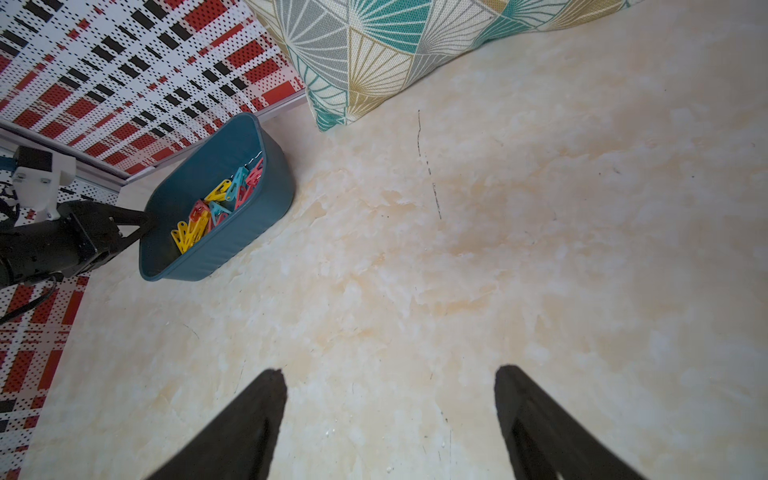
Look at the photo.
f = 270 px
1. Looking at the image, how far left or right of the fingertips is the pillow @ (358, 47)?
left 3cm
2. How much farther forward along the gripper's axis is the pillow than the fingertips?
25cm
3. In the gripper's camera frame: up or down to point at the pillow?
up
